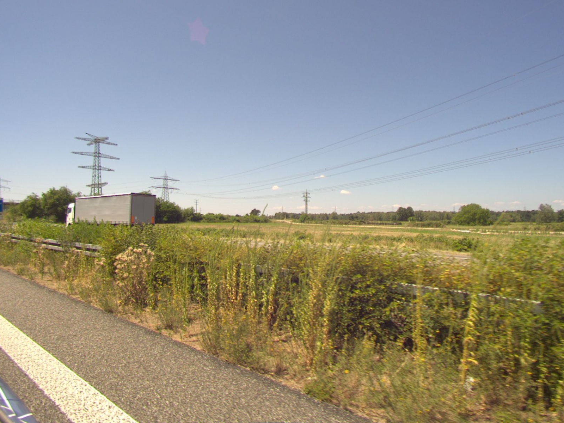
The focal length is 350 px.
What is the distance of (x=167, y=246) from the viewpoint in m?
6.58

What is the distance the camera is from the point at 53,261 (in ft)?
32.4

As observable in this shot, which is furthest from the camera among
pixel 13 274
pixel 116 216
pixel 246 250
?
pixel 116 216

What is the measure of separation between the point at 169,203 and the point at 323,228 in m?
31.7

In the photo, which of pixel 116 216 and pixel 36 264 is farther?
pixel 116 216

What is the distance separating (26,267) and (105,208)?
92.5 ft

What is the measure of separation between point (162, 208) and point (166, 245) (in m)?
27.6

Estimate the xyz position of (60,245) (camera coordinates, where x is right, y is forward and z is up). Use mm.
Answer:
(-6443, 10128, -951)

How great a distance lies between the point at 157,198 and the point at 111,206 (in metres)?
6.36

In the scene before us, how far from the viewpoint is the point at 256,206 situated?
4.25 meters

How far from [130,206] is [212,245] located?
2948cm

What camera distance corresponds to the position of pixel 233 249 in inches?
241

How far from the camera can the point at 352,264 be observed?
12.7 meters

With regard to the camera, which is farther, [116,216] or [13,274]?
[116,216]

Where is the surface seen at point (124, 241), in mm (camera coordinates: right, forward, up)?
(-3467, 7666, -646)

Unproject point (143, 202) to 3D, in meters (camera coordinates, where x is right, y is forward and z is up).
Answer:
(-12.28, 30.98, 0.79)

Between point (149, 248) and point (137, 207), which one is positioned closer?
point (149, 248)

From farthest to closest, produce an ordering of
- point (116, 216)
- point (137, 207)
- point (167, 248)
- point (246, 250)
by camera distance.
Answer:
point (116, 216) → point (137, 207) → point (167, 248) → point (246, 250)

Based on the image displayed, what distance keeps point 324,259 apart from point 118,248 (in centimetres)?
867

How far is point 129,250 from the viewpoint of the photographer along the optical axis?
23.8 feet

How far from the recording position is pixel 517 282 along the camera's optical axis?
8.72 feet

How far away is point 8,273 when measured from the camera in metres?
9.15

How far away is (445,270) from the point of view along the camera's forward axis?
3714 millimetres
